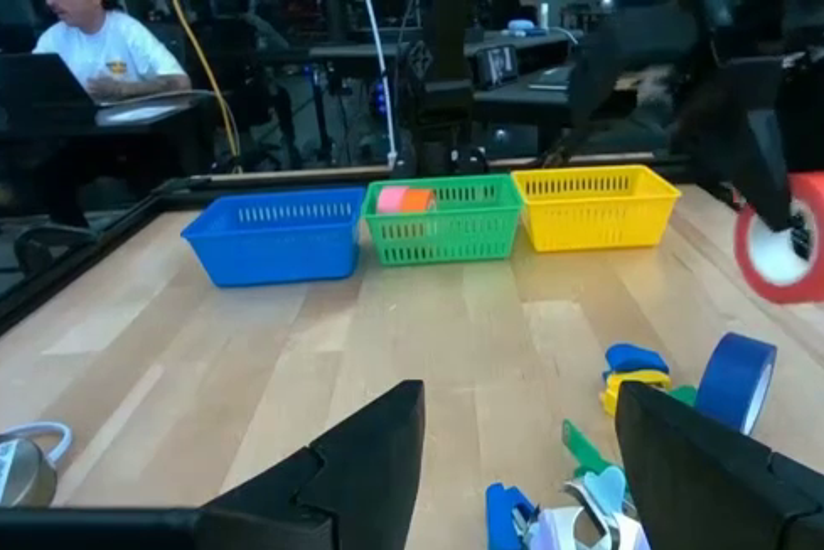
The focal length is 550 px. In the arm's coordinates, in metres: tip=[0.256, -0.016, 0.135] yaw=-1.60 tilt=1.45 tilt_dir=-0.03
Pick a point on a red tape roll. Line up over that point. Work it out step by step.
Red tape roll: at (809, 238)
Where the gripper would land: below the picture
Offset right in the picture ≈ 0.146 m
Offset up in the picture ≈ 0.146 m
Picture right, in the arm's axes = (cos(yaw), sin(yaw)) = (cos(-1.60), sin(-1.60)) = (-0.029, -1.000)
Picture up, in the arm's axes = (-sin(yaw), cos(yaw)) = (1.000, -0.029)
Move = offset right · picture right + offset up · picture up = 0.146 · (-0.029, -1.000) + 0.146 · (1.000, -0.029) = (0.142, -0.150) m
New position = tip + move = (0.256, -0.016) + (0.142, -0.150) = (0.398, -0.166) m
Length of the move = √(0.142² + (-0.150)²) = 0.207 m
Already lined up (within 0.02 m)? 0.207 ≥ 0.02, so no
